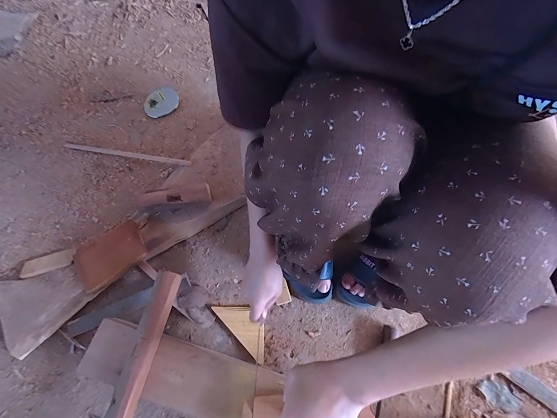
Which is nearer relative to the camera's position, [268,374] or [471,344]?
[471,344]

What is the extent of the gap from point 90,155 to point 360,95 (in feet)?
2.75

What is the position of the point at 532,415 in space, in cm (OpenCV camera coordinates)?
(47.6, 38.8, 50.2)

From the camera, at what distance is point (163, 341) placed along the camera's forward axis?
1.679ft

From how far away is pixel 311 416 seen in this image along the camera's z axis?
28.5cm

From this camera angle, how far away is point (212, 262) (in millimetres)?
639

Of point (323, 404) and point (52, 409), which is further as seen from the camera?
point (52, 409)

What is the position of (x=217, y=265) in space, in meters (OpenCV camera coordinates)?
(-0.146, 0.135, 0.636)

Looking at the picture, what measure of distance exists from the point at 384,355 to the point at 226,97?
0.35 metres

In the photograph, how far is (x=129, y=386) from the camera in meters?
0.45

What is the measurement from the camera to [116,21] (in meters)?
1.03

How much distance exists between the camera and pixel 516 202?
0.545ft

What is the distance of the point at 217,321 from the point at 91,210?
0.44 m

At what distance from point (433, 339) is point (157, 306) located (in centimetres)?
45.4

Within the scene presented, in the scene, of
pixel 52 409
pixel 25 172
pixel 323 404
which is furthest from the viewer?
pixel 25 172

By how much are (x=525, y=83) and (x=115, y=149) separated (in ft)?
2.87

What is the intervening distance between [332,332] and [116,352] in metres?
0.43

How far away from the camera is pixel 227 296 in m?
0.61

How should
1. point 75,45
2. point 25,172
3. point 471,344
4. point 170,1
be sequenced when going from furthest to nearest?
point 170,1, point 75,45, point 25,172, point 471,344

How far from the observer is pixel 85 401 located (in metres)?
0.54

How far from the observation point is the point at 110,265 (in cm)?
57.6

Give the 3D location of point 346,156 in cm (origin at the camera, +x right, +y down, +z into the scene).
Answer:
(4.3, -3.3, 16.9)

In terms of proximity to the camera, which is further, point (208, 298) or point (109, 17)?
point (109, 17)
